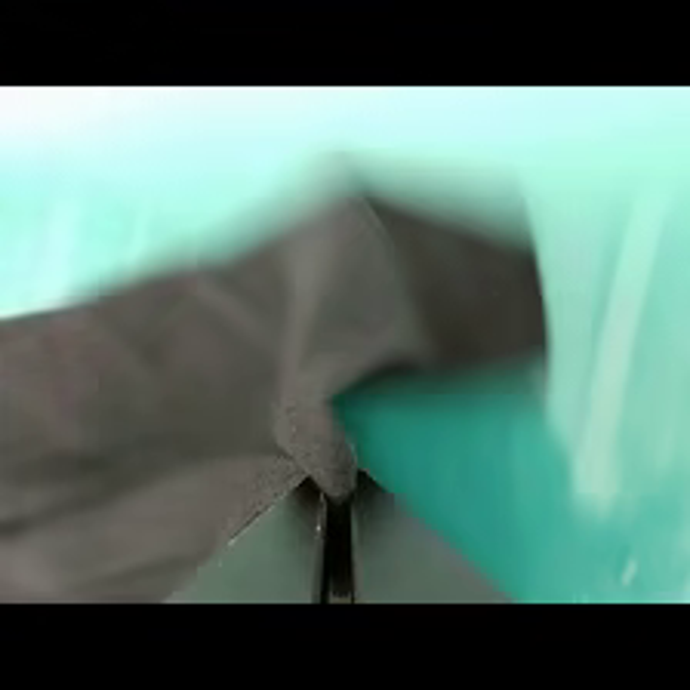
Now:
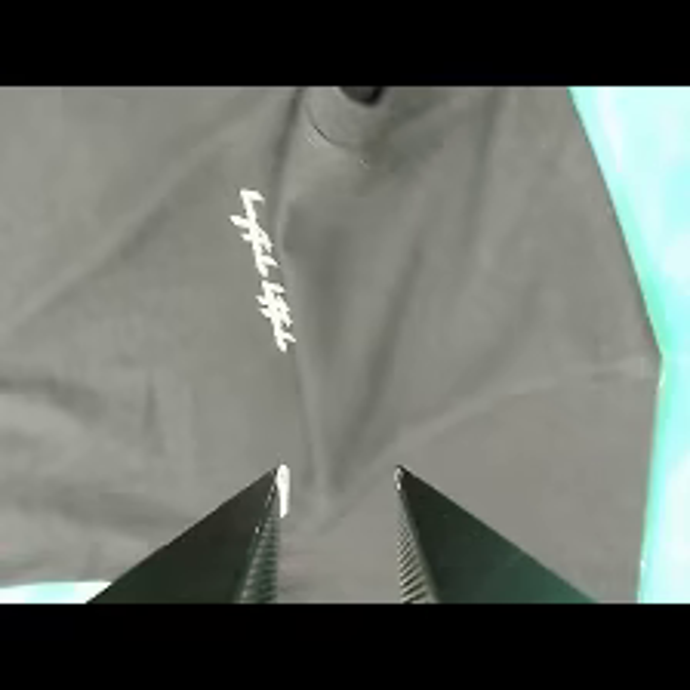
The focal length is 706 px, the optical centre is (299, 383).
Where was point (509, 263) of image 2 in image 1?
out of view
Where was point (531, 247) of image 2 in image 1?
out of view
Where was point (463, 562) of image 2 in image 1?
on the gripper
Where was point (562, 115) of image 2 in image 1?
out of view
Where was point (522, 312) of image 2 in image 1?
out of view
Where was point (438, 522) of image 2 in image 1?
on the gripper
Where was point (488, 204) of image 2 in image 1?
out of view
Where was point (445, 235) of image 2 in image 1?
out of view
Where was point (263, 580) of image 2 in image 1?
on the gripper
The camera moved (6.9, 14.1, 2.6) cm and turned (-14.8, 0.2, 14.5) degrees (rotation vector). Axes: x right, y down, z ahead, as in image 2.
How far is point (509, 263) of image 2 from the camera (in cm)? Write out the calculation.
In image 1: out of view, so can't triangulate
Depth ~ 30.9 cm
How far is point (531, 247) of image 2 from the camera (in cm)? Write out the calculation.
In image 1: out of view, so can't triangulate
Depth ~ 30.8 cm
